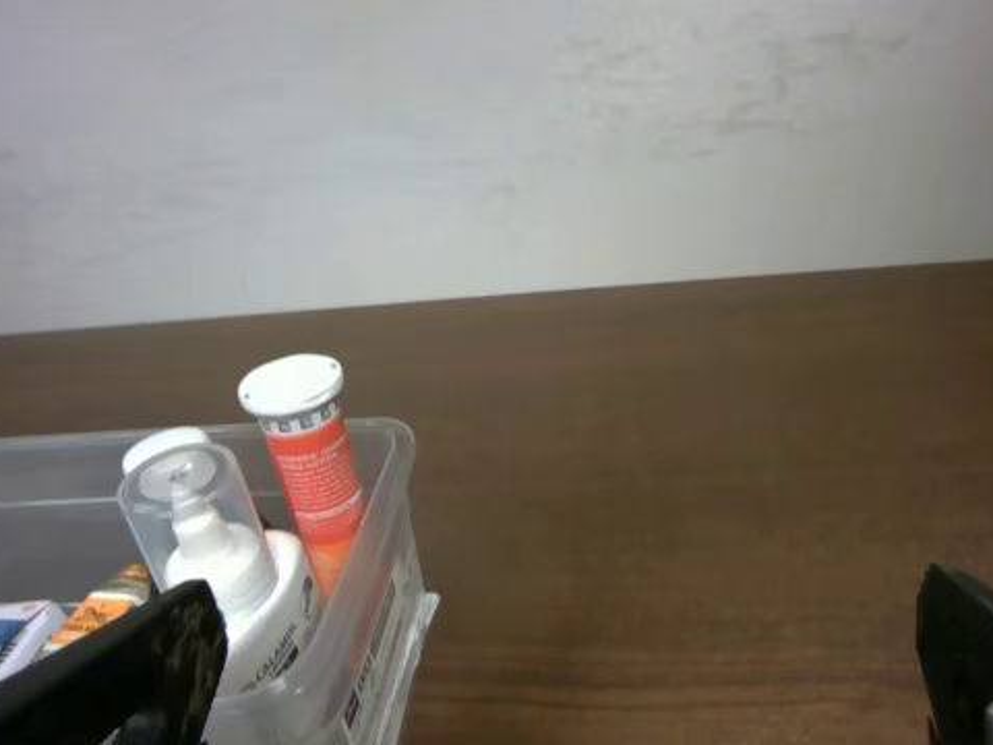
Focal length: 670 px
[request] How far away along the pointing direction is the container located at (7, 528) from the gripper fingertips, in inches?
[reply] Approximately 7.1 in.
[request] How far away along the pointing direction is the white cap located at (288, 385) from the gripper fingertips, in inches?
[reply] Approximately 5.2 in.
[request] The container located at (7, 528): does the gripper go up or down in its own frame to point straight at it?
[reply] Down.
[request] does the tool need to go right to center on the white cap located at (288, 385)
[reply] No.
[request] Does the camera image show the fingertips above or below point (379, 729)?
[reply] Above.
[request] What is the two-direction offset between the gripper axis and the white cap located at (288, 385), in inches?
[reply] 3.4 in left, 1.1 in down.
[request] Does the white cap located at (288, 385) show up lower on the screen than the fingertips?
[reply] No.
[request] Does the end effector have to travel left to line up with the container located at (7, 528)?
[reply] Yes.
